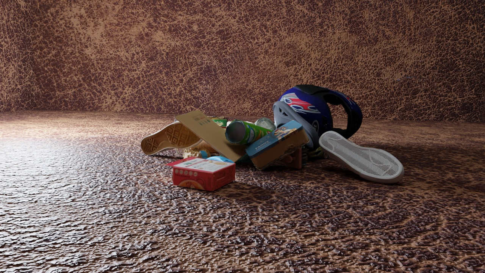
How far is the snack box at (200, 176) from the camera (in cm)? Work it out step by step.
Edges: (165, 164), (235, 175)
Actual size across the view ≈ 16.2 cm
Size in pixels = √((235 - 165)² + (175 - 164)²) = 71 px
Focal length ≈ 350 px
Distance = focal length × actual size / size in pixels = 350 × 16.2 / 71 = 79.9 cm
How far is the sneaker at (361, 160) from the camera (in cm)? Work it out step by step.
Edges: (319, 143), (403, 175)
Actual size across the view ≈ 23.9 cm
Size in pixels = √((403 - 319)² + (175 - 143)²) = 90 px
Distance = focal length × actual size / size in pixels = 350 × 23.9 / 90 = 92.9 cm
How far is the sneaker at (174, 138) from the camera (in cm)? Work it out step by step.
Edges: (142, 149), (200, 138)
Actual size across the view ≈ 18.7 cm
Size in pixels = √((200 - 142)² + (149 - 138)²) = 59 px
Distance = focal length × actual size / size in pixels = 350 × 18.7 / 59 = 110.9 cm
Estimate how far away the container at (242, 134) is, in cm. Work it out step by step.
Edges: (225, 132), (257, 139)
Actual size across the view ≈ 11.0 cm
Size in pixels = √((257 - 225)² + (139 - 132)²) = 33 px
Distance = focal length × actual size / size in pixels = 350 × 11.0 / 33 = 116.7 cm
